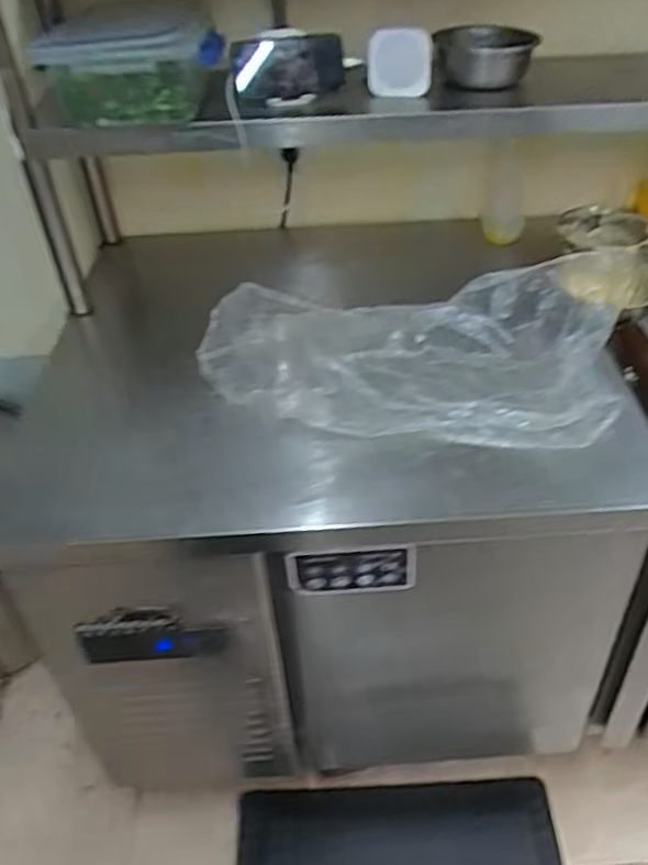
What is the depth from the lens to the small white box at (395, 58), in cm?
105.0
